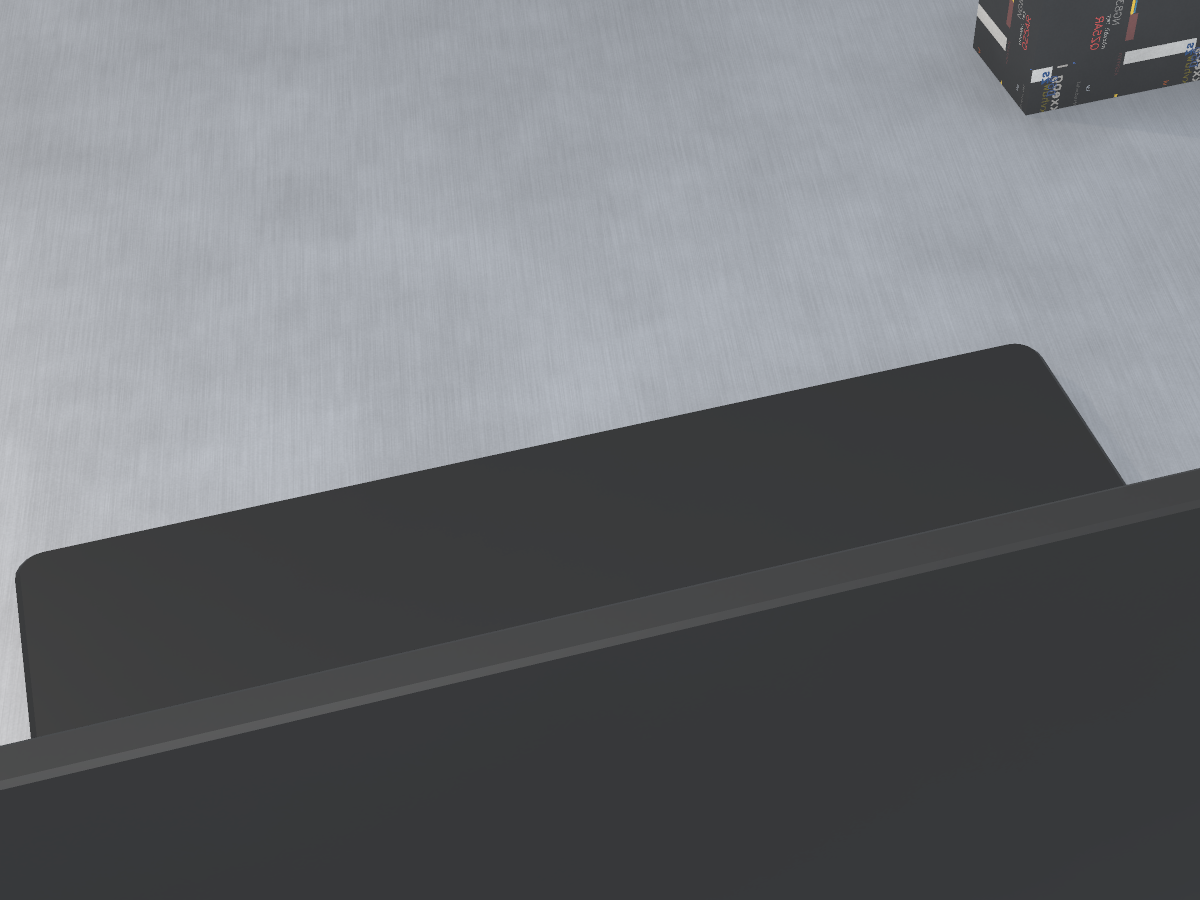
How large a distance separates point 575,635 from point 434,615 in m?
0.281

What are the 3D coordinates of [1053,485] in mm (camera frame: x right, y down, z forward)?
(144, 11, 630)

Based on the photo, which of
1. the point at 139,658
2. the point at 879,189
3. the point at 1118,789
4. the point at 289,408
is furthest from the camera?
the point at 879,189

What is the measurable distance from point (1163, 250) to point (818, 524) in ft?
0.659

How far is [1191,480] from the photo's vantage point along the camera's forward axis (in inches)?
13.47

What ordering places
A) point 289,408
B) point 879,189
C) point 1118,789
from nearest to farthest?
point 1118,789
point 289,408
point 879,189

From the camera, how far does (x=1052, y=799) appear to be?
41.0cm

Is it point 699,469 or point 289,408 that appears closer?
point 699,469

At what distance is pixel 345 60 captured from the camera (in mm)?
827

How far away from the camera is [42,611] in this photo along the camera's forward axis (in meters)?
0.602

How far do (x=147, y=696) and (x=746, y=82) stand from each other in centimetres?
37.3

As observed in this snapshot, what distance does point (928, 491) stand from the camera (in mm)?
629

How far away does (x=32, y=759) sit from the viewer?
0.306m

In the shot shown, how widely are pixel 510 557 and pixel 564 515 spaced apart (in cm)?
2.4

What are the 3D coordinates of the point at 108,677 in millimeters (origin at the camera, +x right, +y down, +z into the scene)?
(-144, 67, 583)

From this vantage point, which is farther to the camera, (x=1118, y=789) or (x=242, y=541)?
(x=242, y=541)

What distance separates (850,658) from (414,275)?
0.411m

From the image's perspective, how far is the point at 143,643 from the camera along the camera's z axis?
0.592 m

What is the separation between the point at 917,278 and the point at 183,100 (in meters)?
0.309

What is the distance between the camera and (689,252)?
734 mm

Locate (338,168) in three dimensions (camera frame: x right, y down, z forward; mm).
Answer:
(-102, -110, 775)

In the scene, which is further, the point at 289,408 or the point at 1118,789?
the point at 289,408

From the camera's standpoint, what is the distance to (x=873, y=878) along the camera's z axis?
0.414m
